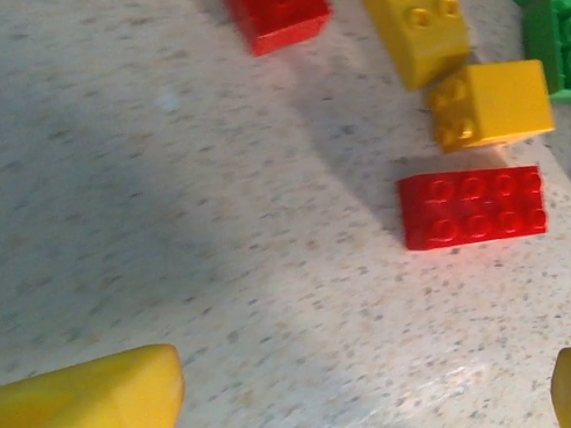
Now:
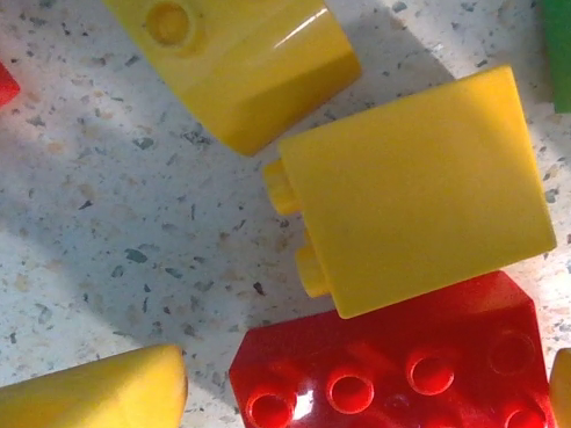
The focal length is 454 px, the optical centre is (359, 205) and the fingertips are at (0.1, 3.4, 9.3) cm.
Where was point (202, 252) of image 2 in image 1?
[379, 135]
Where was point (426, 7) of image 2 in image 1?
[484, 50]
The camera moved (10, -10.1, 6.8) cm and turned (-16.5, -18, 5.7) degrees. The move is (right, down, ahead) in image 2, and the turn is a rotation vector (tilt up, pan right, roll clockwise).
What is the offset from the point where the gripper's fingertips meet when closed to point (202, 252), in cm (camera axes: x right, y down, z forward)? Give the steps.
Match in image 1: (379, 135)
Lens distortion: small
Corrected for the turn = (379, 135) rotated by (16.5, 18, -5.7) degrees = (523, -30)
Shift in x = 523 - 202 = 321 px
Pixels from centre = 523 - 359 = 164 px
Depth = (focal length · move right - pixels from centre · move ahead) / shift = (454 · 10 - 164 · 6.8) / 321 = (4540 - 1115.2) / 321 = 3424.8 / 321 = 10.7 cm
Right of the camera = (x - centre x) · depth / focal length = (202 - 359) · 10.7 / 454 = -3.7 cm
Down from the camera = (y - centre y) · depth / focal length = (252 - 205) · 10.7 / 454 = 1.1 cm
Offset = (right, down, depth) - fingertips = (-3.7, 1.1, 10.7) - (0.1, 3.4, 9.3) = (-3.8, -2.3, 1.4) cm
Between the fingers? no
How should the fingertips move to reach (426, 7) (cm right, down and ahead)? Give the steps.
Match in image 1: (484, 50)
Lens distortion: small
Corrected for the turn = (484, 50) rotated by (16.5, 18, -5.7) degrees = (670, -188)
Shift in x = 670 - 426 = 244 px
Pixels from centre = 670 - 359 = 311 px
Depth = (focal length · move right - pixels from centre · move ahead) / shift = (454 · 10 - 311 · 6.8) / 244 = (4540 - 2114.8) / 244 = 2425.2 / 244 = 9.9 cm
Right of the camera = (x - centre x) · depth / focal length = (426 - 359) · 9.9 / 454 = 1.5 cm
Down from the camera = (y - centre y) · depth / focal length = (7 - 205) · 9.9 / 454 = -4.3 cm
Offset = (right, down, depth) - fingertips = (1.5, -4.3, 9.9) - (0.1, 3.4, 9.3) = (1.4, -7.7, 0.6) cm
Between the fingers? no
